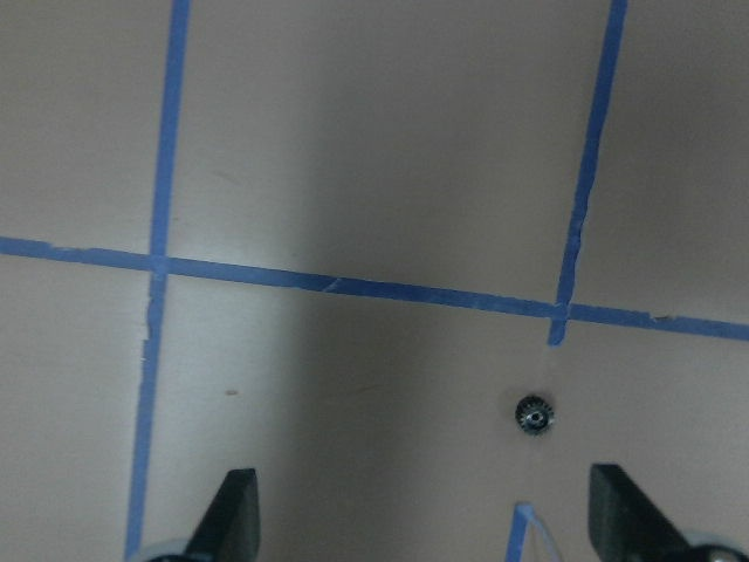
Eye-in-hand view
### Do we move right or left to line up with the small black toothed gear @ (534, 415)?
right

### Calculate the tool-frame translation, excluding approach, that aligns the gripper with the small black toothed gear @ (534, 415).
right by 83mm; down by 43mm

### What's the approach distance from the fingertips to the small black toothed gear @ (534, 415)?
170mm

